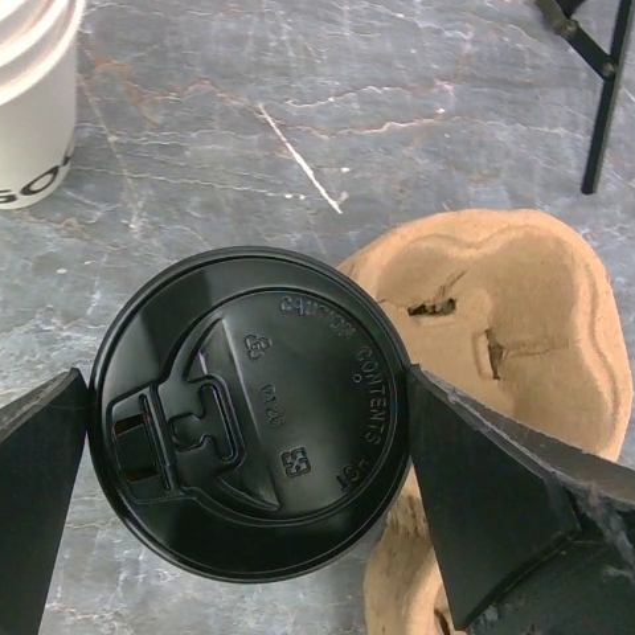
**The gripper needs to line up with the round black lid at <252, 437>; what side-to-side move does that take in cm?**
Centering the tool tip on the round black lid at <252, 437> calls for a sideways translation of 0.2 cm to the right.

